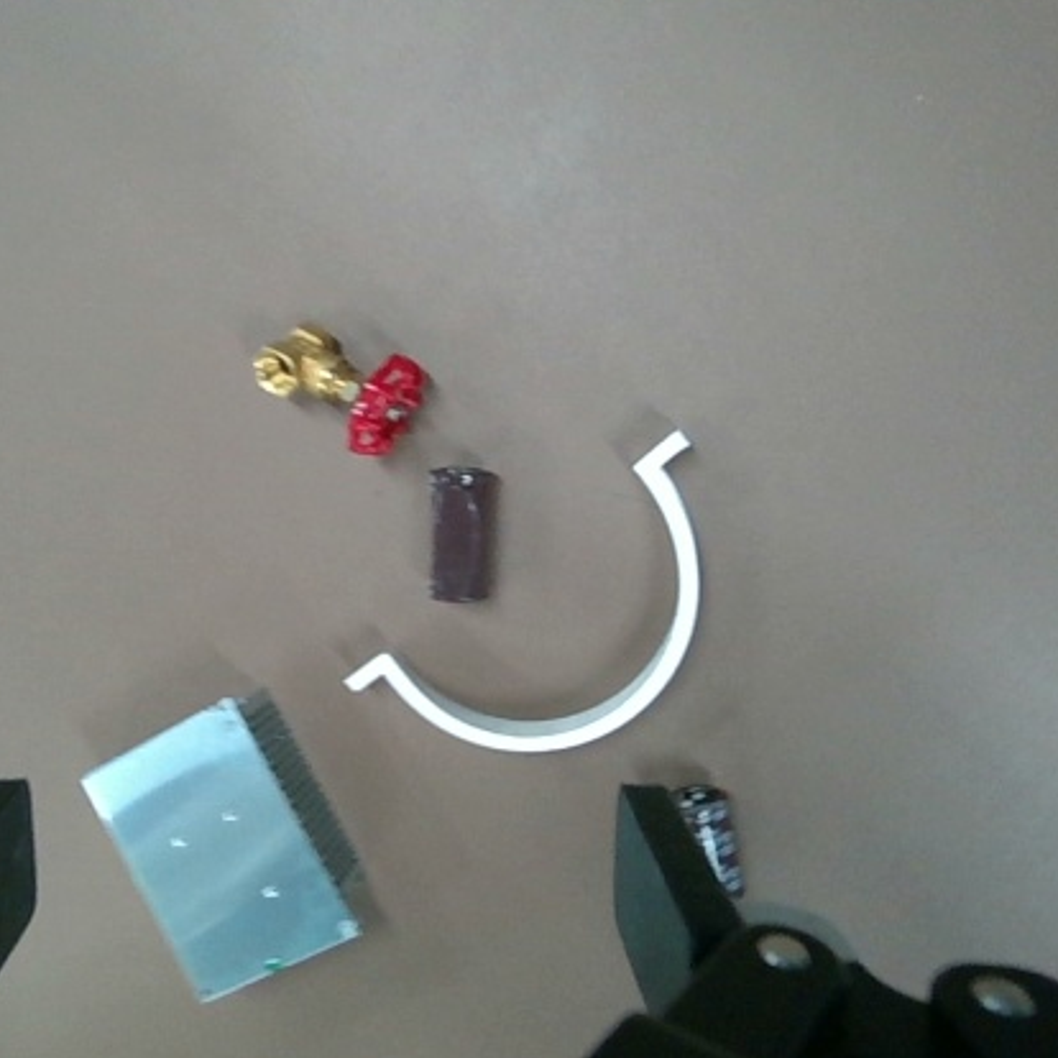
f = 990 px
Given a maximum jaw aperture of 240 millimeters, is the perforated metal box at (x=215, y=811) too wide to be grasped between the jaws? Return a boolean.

False

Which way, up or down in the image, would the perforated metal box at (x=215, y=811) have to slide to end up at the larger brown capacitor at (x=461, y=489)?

Up.

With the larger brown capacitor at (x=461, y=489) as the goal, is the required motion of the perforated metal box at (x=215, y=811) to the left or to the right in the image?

Right.

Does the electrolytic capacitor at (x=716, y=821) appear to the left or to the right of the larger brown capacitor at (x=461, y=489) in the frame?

Right.

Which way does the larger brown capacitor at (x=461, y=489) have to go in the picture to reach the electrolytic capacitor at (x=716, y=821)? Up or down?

Down.

